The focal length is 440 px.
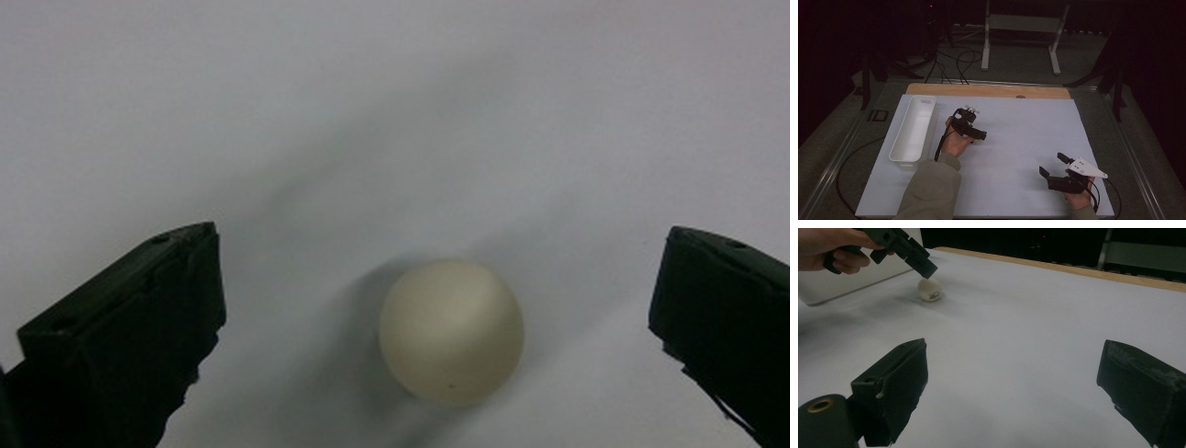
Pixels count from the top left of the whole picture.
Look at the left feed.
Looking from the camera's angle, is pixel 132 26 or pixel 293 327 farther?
pixel 132 26

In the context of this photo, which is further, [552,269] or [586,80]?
[586,80]

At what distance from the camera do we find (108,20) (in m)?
0.17

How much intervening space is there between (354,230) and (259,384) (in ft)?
0.19

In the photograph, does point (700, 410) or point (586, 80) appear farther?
point (586, 80)

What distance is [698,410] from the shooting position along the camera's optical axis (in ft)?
0.45

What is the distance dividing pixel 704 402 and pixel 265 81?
18.7 centimetres

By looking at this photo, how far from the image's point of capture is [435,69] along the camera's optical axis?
6.72 inches

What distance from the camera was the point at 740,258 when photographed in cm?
6.2

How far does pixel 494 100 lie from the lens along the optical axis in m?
0.17

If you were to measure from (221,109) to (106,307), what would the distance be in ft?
0.39

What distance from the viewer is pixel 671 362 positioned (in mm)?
142

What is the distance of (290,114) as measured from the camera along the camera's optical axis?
163mm

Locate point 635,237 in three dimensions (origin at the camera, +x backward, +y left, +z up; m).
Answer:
(-0.154, -0.085, -0.005)

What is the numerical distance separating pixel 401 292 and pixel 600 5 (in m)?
0.15

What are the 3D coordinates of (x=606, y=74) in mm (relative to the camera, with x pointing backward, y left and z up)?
(-173, -84, 60)

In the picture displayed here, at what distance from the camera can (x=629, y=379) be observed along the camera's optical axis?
5.49 inches

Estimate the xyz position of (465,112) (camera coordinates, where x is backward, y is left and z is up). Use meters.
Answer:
(-0.166, -0.027, 0.042)

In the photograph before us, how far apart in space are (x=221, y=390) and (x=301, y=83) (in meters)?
0.11

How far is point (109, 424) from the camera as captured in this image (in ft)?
0.20

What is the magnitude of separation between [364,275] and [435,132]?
0.195ft
